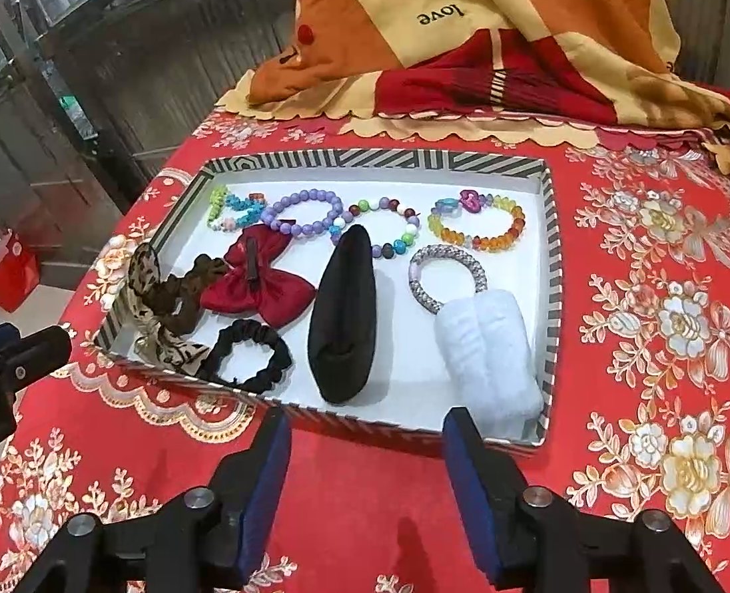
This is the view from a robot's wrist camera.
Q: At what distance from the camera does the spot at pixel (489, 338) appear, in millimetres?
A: ~217 millimetres
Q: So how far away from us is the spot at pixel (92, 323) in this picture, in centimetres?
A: ~34.5 centimetres
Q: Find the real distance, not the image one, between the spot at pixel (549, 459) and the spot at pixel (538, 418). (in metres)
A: ~0.035 metres
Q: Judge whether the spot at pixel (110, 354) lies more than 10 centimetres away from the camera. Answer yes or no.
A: Yes
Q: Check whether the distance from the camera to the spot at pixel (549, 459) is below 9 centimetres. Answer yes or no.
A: No
